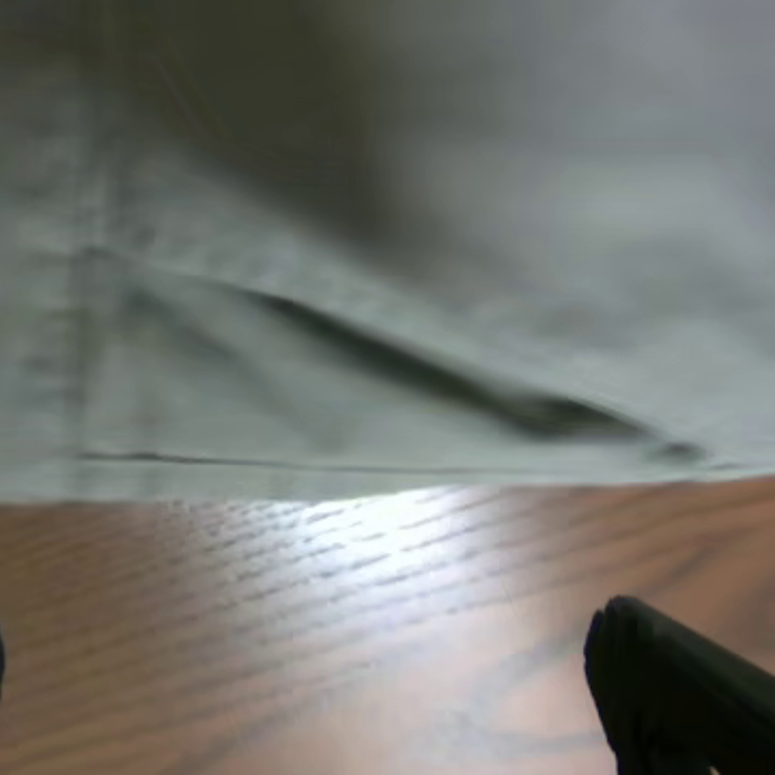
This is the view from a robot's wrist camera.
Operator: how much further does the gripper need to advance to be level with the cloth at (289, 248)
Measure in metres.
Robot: 0.066 m
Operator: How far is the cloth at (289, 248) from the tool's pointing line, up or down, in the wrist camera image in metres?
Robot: up: 0.036 m
